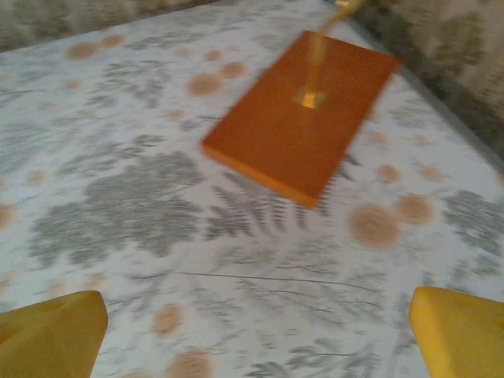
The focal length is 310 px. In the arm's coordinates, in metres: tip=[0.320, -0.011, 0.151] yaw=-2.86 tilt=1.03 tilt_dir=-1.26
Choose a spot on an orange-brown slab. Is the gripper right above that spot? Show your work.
Orange-brown slab: at (303, 133)
Going straight down, the gripper lands at: (267, 354)
Offset right in the picture ≈ 0.040 m
Offset up in the picture ≈ 0.180 m
Picture right, in the arm's axes = (cos(yaw), sin(yaw)) = (cos(-2.86), sin(-2.86)) = (-0.961, -0.278)
Picture up, in the arm's axes = (-sin(yaw), cos(yaw)) = (0.278, -0.961)
Move = offset right × picture right + offset up × picture up = 0.040 × (-0.961, -0.278) + 0.180 × (0.278, -0.961) = (0.012, -0.184) m
Goal = tip + move = (0.320, -0.011) + (0.012, -0.184) = (0.332, -0.195) m
Distance to move = √(0.012² + (-0.184)²) = 0.184 m
Lined up (within 0.02 m)? 0.184 ≥ 0.02, so no
